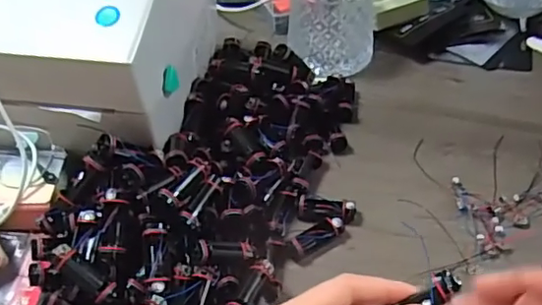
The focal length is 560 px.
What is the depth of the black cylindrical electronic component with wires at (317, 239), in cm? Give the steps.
Endpoints: (294, 249), (343, 221)
Real size ≈ 4.4 cm
Apparent size = √((343 − 294)² + (249 − 221)²) = 56 px
Distance from the camera = focal length × real size / apparent size = 560 × 4.4 / 56 = 44.0 cm
